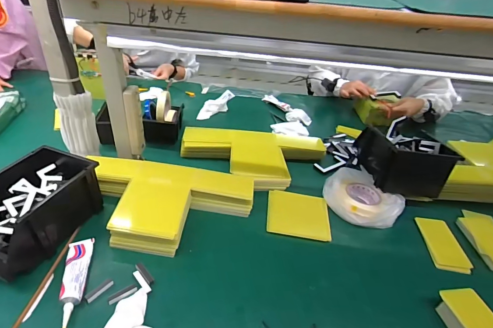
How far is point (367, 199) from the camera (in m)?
0.71
